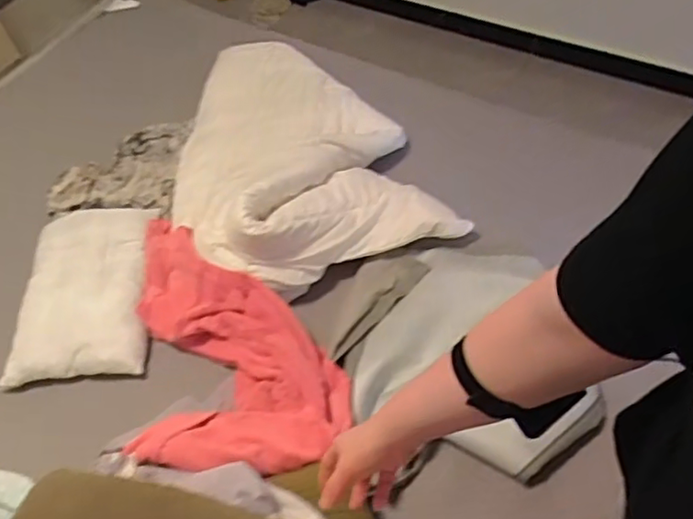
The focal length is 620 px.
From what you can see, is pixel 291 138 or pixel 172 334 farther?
pixel 291 138

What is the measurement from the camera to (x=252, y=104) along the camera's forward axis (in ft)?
4.47

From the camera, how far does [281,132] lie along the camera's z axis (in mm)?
1314

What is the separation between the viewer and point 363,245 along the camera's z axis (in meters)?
1.14

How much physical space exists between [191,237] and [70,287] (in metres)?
0.26

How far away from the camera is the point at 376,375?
3.328 ft

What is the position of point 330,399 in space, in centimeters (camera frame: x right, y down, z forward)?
(-2.6, 22.8, 101.5)

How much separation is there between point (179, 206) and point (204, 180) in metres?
0.08

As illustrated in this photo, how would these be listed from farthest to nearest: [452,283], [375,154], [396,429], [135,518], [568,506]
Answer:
1. [375,154]
2. [452,283]
3. [568,506]
4. [135,518]
5. [396,429]

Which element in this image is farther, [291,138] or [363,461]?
[291,138]

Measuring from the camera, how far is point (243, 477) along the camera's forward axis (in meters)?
0.81

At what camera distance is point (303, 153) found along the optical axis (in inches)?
46.62

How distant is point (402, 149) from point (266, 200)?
341mm

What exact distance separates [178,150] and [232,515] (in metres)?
0.93

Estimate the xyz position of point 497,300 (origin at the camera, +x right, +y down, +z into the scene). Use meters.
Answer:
(0.258, 0.070, 1.087)

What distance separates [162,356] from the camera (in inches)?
44.07

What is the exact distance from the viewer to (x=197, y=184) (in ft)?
4.24

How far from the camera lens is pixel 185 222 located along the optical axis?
1.24 meters

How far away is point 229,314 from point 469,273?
1.410 ft

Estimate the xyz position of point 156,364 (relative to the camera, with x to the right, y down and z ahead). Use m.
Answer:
(-0.347, 0.192, 1.111)

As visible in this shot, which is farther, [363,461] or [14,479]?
[14,479]

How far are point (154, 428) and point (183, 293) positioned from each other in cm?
25.3

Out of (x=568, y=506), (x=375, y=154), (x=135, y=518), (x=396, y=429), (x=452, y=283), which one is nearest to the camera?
(x=396, y=429)
